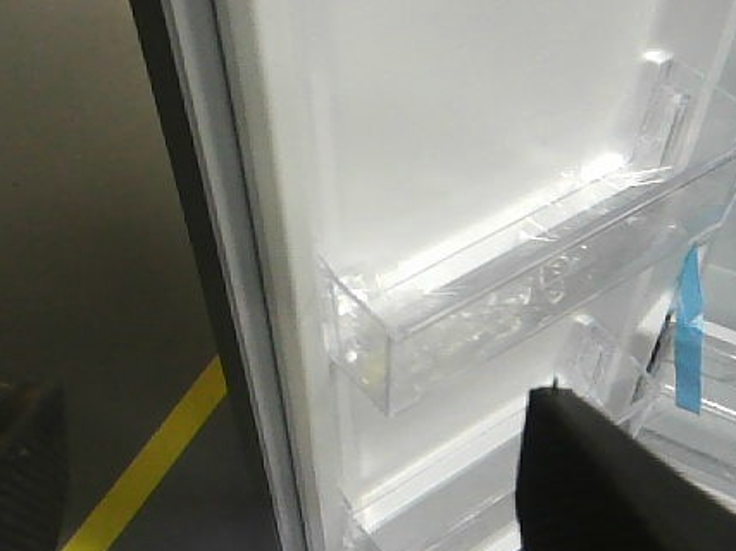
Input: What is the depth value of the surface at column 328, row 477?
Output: ~24 inches
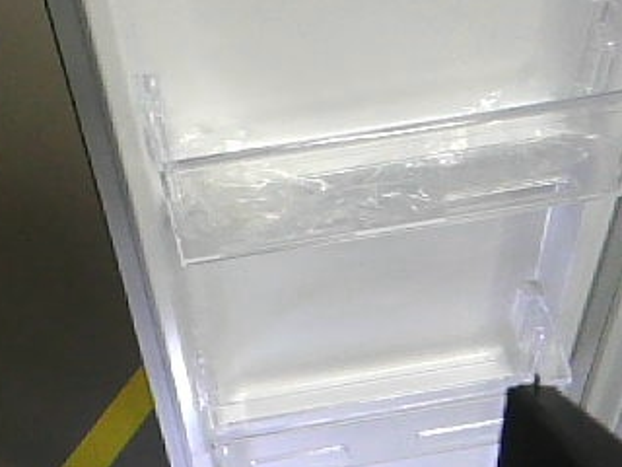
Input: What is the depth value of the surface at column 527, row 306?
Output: ~31 inches
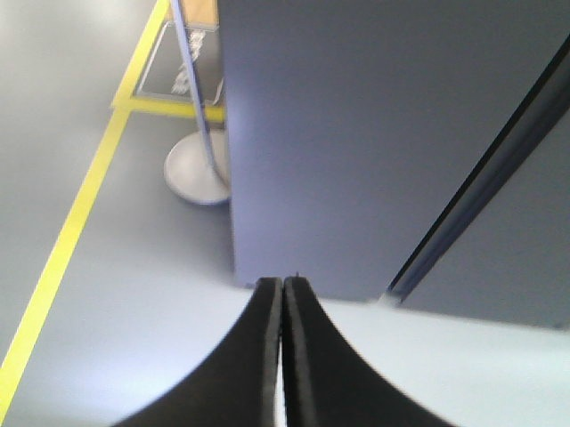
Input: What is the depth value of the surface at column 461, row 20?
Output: ~18 inches
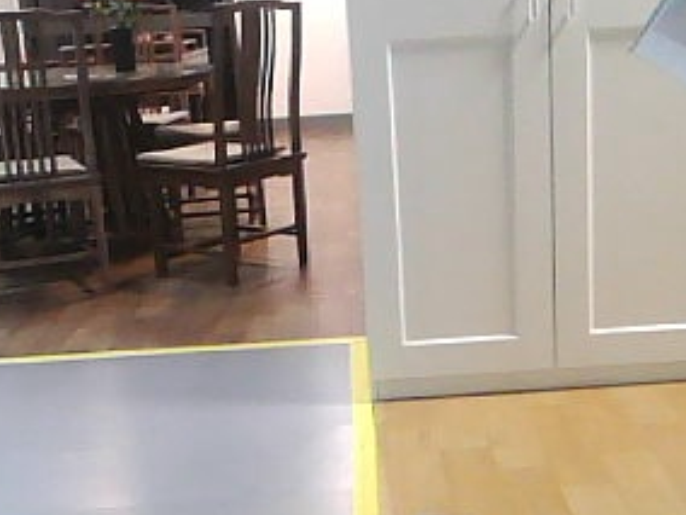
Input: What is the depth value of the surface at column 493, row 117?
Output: ~103 inches
